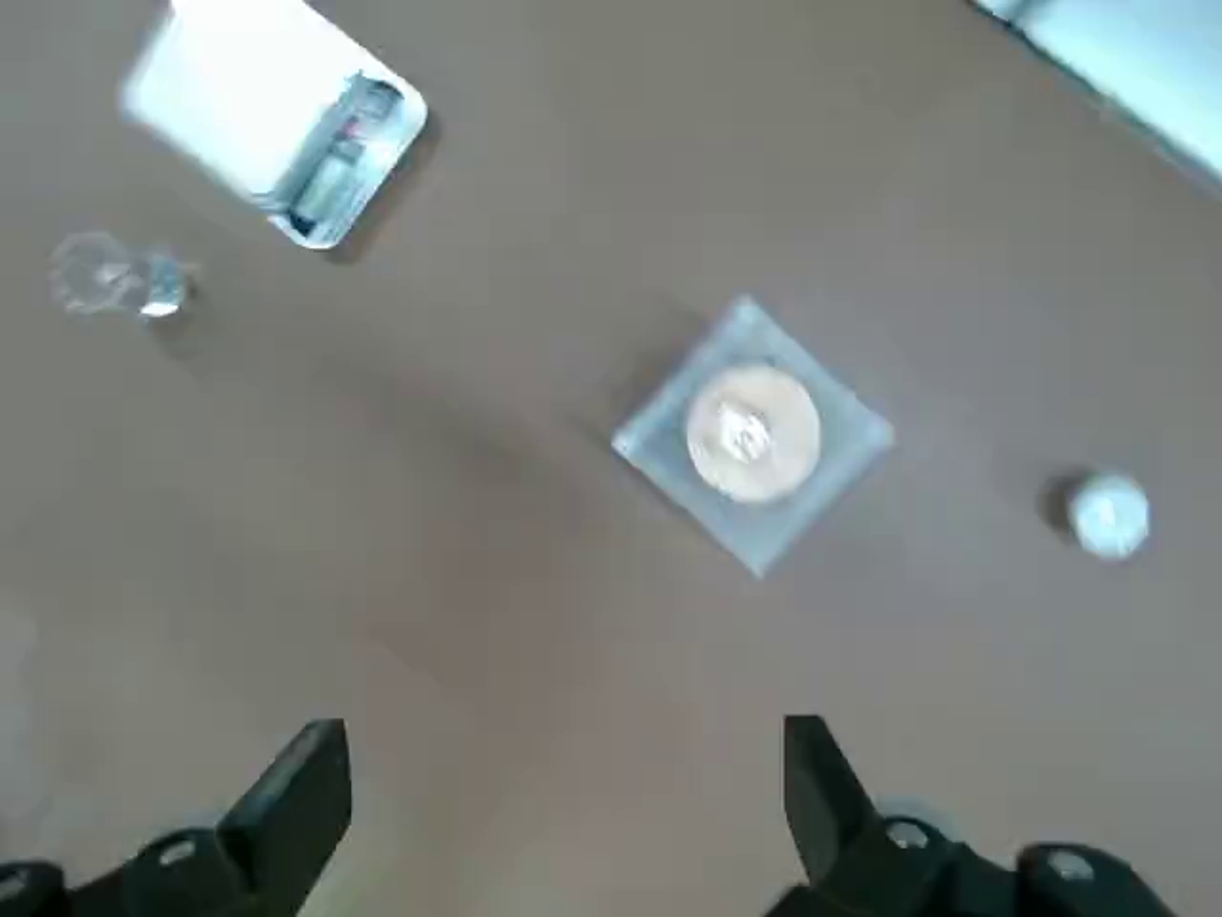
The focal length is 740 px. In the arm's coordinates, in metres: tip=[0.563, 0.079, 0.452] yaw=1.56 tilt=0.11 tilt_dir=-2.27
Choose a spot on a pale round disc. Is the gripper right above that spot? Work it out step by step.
Pale round disc: at (753, 421)
Going straight down, the gripper lands at: (650, 502)
Error right in the image ≈ 0.069 m
Error up in the image ≈ 0.065 m
Image right, in the arm's axes = (cos(yaw), sin(yaw)) = (cos(1.56), sin(1.56)) = (0.011, 1.000)
Image up, in the arm's axes = (-sin(yaw), cos(yaw)) = (-1.000, 0.011)
Move = error right × image right + error up × image up = 0.069 × (0.011, 1.000) + 0.065 × (-1.000, 0.011) = (-0.064, 0.070) m
New position = tip + move = (0.563, 0.079) + (-0.064, 0.070) = (0.499, 0.149) m
Length of the move = √((-0.064)² + 0.070²) = 0.095 m
Lined up (within 0.02 m)? 0.095 ≥ 0.02, so no
